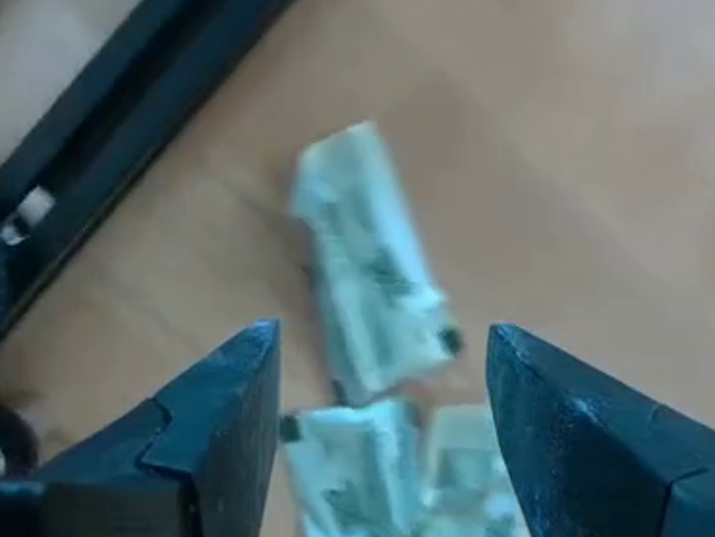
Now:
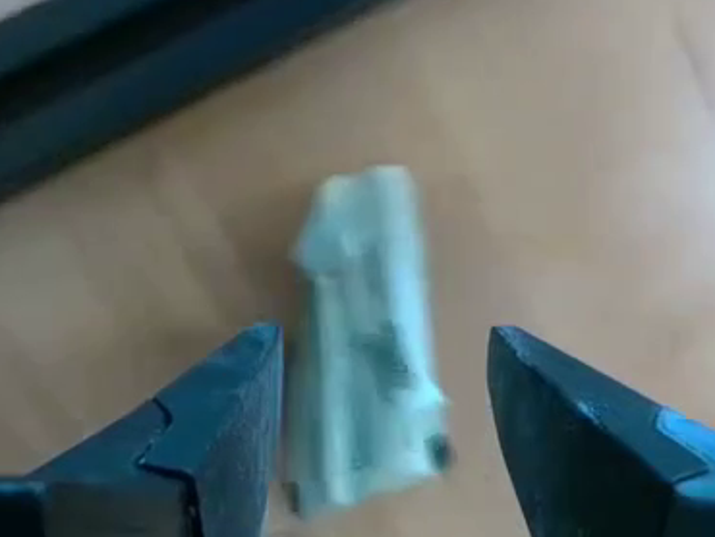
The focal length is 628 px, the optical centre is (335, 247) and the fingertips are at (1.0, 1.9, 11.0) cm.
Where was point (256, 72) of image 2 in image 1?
[248, 58]
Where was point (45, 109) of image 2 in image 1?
[113, 138]
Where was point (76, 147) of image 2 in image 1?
[141, 157]
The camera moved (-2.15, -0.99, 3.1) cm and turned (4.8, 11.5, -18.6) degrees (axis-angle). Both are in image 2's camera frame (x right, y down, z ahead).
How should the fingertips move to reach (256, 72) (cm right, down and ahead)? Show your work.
In image 1: (248, 58)
Lens distortion: small
Without the rotation = (248, 58) rotated by (-4.8, -11.5, 18.6) degrees = (179, 69)
Disparity in x = 179 - 256 = -77 px
Pixels from centre = 179 - 335 = -156 px
Depth = (focal length × move right - pixels from centre × move ahead) / disparity = (628 × (-2.15) - (-156) × 3.1) / (-77) = (-1350.2 - (-483.6)) / (-77) = -866.6 / (-77) = 11.3 cm
Right of the camera = (x - centre x) × depth / focal length = (256 - 335) × 11.3 / 628 = -1.4 cm
Down from the camera = (y - centre y) × depth / focal length = (72 - 247) × 11.3 / 628 = -3.1 cm
Offset = (right, down, depth) - fingertips = (-1.4, -3.1, 11.3) - (1.0, 1.9, 11.0) = (-2.4, -5.0, 0.3) cm
If I closed now, would that point be between the fingertips? no
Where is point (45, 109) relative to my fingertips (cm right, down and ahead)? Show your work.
In image 1: (113, 138)
Lens distortion: small
Without the rotation = (113, 138) rotated by (-4.8, -11.5, 18.6) degrees = (9, 93)
Disparity in x = 9 - 45 = -36 px
Pixels from centre = 9 - 335 = -326 px
Depth = (focal length × move right - pixels from centre × move ahead) / disparity = (628 × (-2.15) - (-326) × 3.1) / (-36) = (-1350.2 - (-1010.6)) / (-36) = -339.6 / (-36) = 9.4 cm
Right of the camera = (x - centre x) × depth / focal length = (45 - 335) × 9.4 / 628 = -4.3 cm
Down from the camera = (y - centre y) × depth / focal length = (109 - 247) × 9.4 / 628 = -2.1 cm
Offset = (right, down, depth) - fingertips = (-4.3, -2.1, 9.4) - (1.0, 1.9, 11.0) = (-5.3, -4.0, -1.6) cm
If I closed now, would that point be between the fingertips? no
